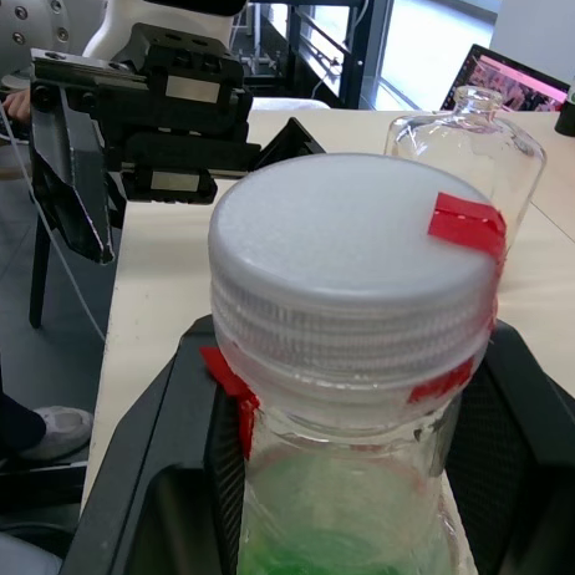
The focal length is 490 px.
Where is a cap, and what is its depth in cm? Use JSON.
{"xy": [357, 271], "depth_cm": 5.6}
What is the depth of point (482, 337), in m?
0.063
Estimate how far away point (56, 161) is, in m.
0.126
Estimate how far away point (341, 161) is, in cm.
7.3
